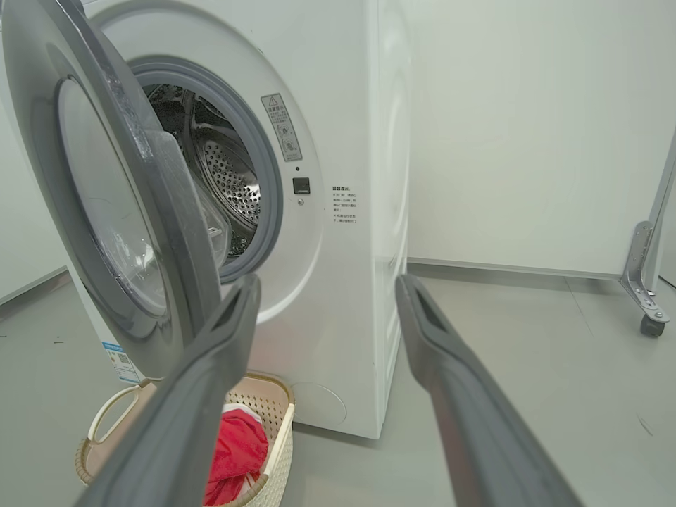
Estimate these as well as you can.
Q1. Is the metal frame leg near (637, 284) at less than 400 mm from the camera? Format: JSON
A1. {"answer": false}

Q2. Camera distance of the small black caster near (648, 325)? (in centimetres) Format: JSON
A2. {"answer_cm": 81.7}

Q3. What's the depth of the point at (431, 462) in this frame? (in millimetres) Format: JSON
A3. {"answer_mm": 564}

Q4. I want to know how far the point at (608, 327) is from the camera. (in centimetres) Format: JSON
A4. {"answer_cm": 86.5}

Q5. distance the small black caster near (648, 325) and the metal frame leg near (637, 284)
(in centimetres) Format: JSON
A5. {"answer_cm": 16.4}

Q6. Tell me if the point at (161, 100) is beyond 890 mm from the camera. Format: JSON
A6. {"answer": false}

